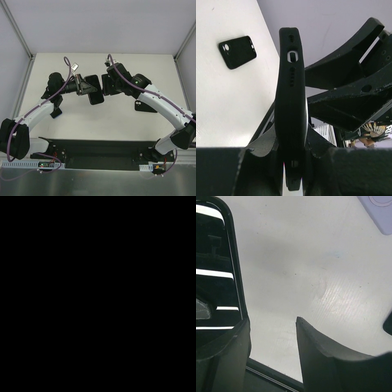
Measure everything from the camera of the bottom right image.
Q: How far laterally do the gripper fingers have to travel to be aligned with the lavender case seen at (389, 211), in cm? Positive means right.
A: +21.9
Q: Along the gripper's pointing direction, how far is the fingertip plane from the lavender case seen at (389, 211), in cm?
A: 24.8
